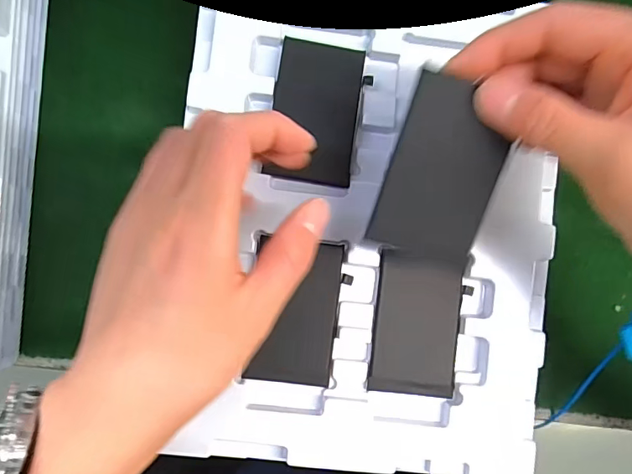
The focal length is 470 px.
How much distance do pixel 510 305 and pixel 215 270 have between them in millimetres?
178

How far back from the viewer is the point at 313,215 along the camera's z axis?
0.201 metres

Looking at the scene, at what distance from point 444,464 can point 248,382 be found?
121 millimetres

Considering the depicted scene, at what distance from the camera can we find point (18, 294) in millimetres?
284

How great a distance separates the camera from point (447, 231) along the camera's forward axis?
212mm

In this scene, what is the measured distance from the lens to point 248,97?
0.265 meters

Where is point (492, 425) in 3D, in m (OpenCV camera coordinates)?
(0.100, 0.106, 0.264)

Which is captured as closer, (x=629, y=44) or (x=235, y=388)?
(x=629, y=44)

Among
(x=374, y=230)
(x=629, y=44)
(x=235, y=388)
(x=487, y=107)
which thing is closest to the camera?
(x=629, y=44)

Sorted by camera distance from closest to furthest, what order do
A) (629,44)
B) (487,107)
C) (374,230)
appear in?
(629,44), (487,107), (374,230)

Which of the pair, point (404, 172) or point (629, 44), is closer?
point (629, 44)

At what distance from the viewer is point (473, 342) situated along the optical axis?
0.281 meters

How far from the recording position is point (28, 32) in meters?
0.279

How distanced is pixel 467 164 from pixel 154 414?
16.2 cm

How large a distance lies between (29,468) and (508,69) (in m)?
0.248

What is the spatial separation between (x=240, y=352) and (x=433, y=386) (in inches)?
5.22

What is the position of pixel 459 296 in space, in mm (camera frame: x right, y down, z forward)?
(83, 35, 270)

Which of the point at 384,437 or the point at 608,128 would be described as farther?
the point at 384,437

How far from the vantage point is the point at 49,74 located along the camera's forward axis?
296 mm

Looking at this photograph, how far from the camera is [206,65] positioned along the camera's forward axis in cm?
26.3

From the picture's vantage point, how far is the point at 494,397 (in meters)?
0.264

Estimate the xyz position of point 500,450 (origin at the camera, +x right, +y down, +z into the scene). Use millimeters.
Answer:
(104, 120, 263)

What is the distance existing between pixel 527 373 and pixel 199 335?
0.633ft
